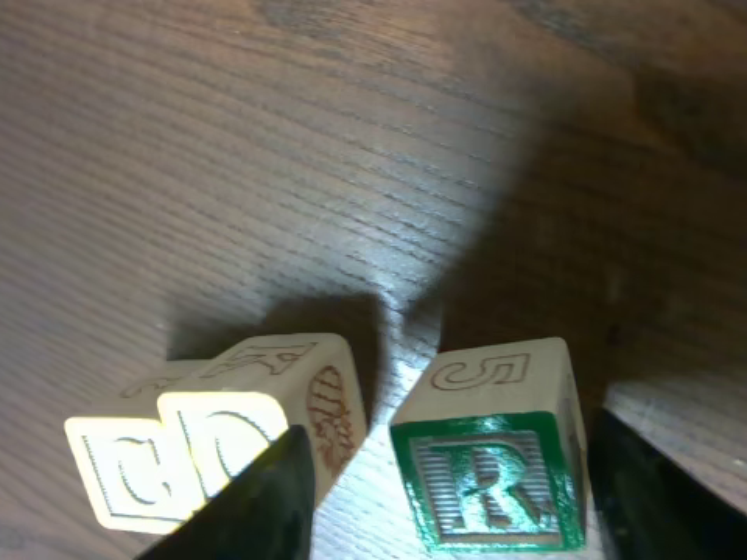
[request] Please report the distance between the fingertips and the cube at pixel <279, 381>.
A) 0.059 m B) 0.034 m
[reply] B
